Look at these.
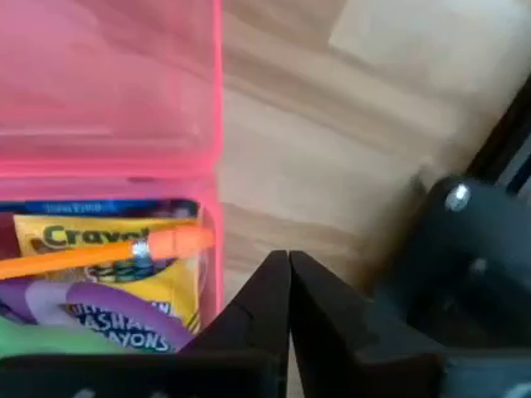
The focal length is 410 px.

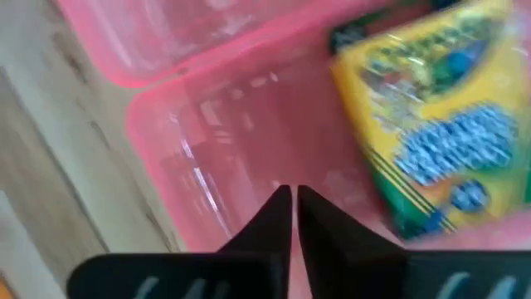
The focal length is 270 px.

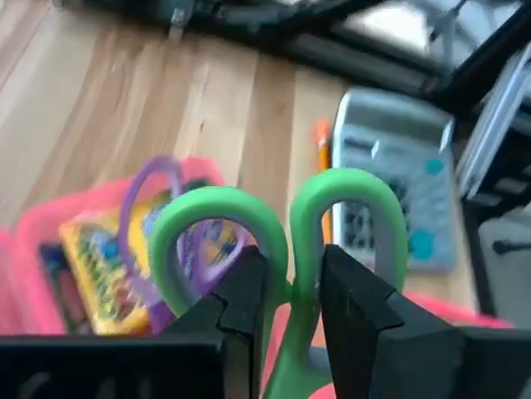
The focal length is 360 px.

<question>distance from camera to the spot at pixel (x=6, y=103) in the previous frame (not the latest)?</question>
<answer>15.5 cm.</answer>
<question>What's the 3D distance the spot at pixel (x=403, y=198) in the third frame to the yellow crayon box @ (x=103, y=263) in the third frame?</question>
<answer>approx 23.9 cm</answer>
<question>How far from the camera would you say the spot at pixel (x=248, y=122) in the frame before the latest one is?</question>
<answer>15.0 cm or so.</answer>
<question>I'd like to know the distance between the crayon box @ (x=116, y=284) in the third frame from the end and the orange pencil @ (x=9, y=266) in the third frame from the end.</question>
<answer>Roughly 4.0 cm in a straight line.</answer>
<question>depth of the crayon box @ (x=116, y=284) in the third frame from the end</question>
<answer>The crayon box @ (x=116, y=284) in the third frame from the end sits about 16.3 cm away.</answer>
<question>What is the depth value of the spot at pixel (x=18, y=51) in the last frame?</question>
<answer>Approximately 28.5 cm.</answer>
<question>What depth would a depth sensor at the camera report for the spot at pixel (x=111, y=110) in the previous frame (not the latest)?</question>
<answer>15.2 cm or so.</answer>
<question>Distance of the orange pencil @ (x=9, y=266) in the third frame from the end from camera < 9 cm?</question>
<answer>No</answer>
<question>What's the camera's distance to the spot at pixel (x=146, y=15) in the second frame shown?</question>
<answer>Maybe 14.3 cm.</answer>
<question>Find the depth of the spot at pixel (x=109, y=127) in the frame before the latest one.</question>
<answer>Approximately 15.4 cm.</answer>
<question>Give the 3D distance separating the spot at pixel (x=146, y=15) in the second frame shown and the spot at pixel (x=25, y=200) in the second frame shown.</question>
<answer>Around 13.6 cm.</answer>
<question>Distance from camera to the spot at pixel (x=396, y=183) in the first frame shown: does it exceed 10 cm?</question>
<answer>Yes</answer>
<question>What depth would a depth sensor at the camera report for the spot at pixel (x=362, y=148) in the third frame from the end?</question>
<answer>It's about 18.7 cm away.</answer>
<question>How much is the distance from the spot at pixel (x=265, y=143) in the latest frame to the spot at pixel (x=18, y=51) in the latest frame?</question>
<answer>That's roughly 21.4 cm.</answer>
